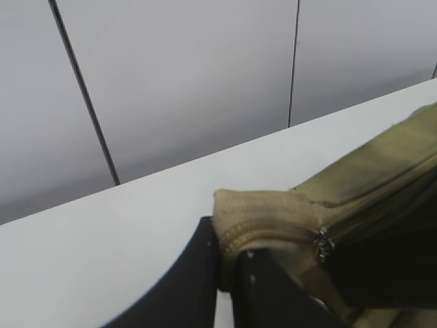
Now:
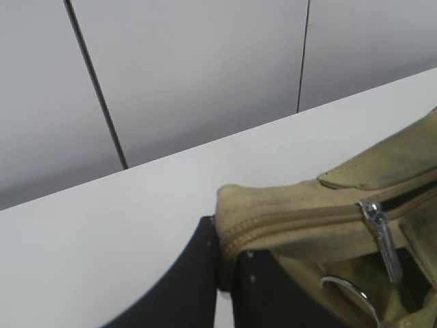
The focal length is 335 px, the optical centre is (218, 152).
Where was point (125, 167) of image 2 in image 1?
[117, 183]
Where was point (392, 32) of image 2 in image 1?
[380, 48]
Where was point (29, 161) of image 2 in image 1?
[18, 177]
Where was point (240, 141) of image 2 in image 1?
[231, 155]
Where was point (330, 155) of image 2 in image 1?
[321, 168]
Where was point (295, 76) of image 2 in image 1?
[285, 90]
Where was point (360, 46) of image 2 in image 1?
[349, 61]
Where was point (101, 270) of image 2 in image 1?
[89, 289]
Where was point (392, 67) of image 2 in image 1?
[380, 82]
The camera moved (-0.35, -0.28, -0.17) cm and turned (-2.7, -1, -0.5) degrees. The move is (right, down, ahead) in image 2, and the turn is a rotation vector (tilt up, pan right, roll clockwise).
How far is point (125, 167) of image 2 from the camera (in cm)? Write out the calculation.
Match in image 1: (117, 183)
Lens distortion: small
With the camera's turn undone = (117, 183) rotated by (2.7, 1, 0.5) degrees = (123, 166)
Shift in x = 123 - 125 = -2 px, too small to triangulate
Depth ~ 57.7 cm
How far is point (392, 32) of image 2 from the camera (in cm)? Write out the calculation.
Match in image 1: (380, 48)
Lens distortion: small
With the camera's turn undone = (380, 48) rotated by (2.7, 1, 0.5) degrees = (391, 31)
Shift in x = 391 - 392 = -1 px, too small to triangulate
Depth ~ 63.3 cm
